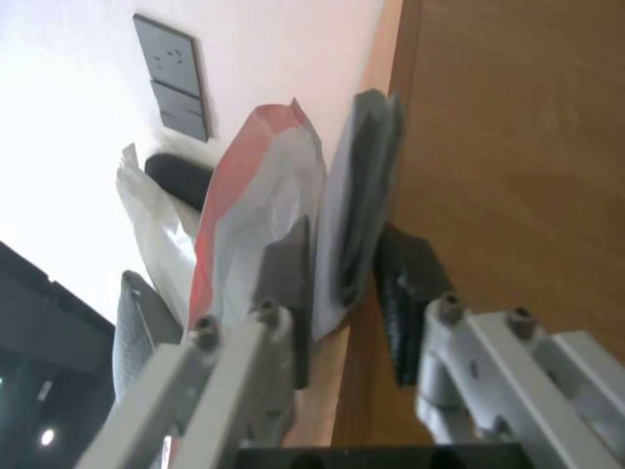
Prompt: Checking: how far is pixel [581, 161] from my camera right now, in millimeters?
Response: 183mm.

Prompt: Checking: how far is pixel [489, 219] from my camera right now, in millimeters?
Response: 159mm.

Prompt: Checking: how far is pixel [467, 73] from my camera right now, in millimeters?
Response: 189mm.

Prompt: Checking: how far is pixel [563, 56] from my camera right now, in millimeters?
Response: 210mm.

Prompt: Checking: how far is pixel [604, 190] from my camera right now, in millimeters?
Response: 179mm.

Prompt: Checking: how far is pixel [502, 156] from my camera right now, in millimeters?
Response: 174mm.

